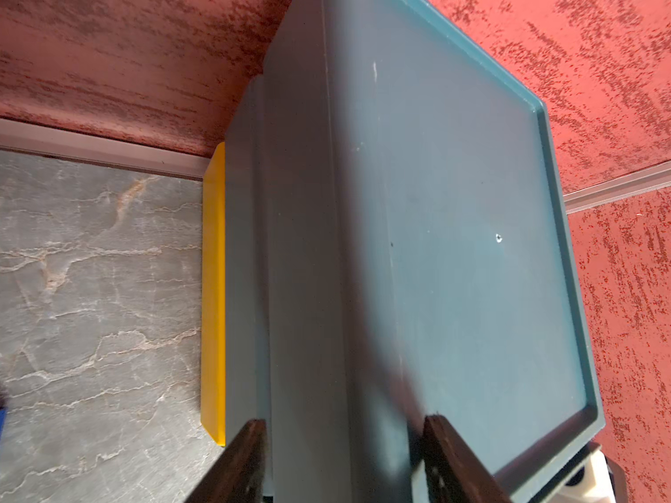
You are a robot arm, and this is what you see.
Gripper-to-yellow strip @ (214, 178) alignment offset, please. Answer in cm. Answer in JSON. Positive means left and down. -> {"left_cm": 10.4, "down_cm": -3.8}
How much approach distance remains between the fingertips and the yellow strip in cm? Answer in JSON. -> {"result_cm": 17.8}
